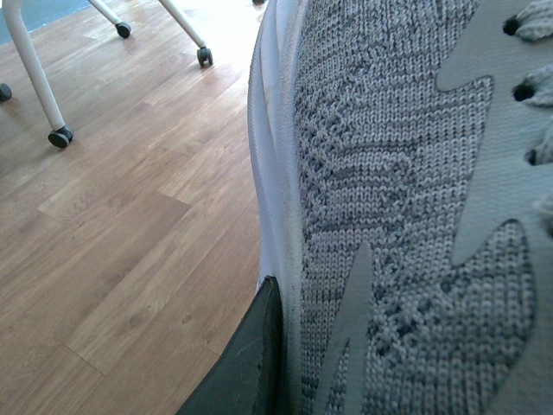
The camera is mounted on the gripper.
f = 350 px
### How far does the camera sit from the surface at (341, 314)?
71mm.

### Please report the distance between the lens and the surface at (469, 211).
63mm.

### Which has more distance from the camera: the surface at (110, 367) or the surface at (484, 228)?
The surface at (110, 367).

### What's the camera depth reading for the surface at (117, 200)?
777mm.

